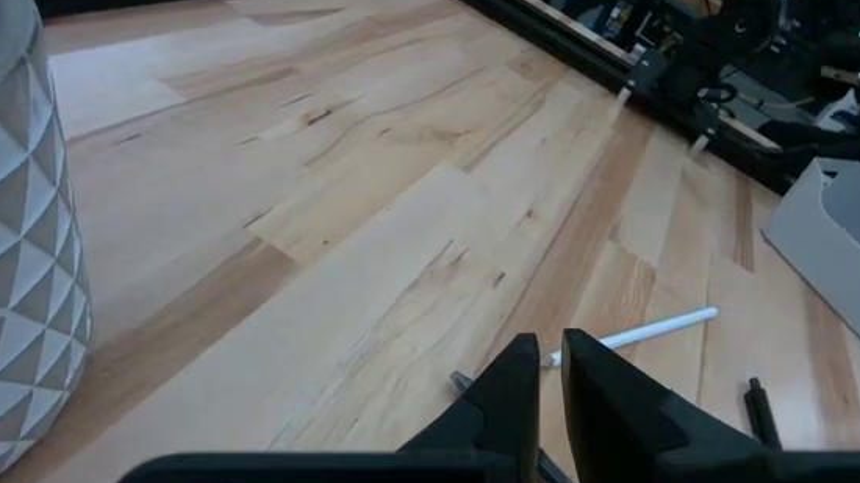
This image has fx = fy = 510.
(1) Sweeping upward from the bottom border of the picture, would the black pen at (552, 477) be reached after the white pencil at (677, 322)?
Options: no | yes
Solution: no
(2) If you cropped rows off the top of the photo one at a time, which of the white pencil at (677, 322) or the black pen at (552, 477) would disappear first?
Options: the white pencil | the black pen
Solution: the white pencil
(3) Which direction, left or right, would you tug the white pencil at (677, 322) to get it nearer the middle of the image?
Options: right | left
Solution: left
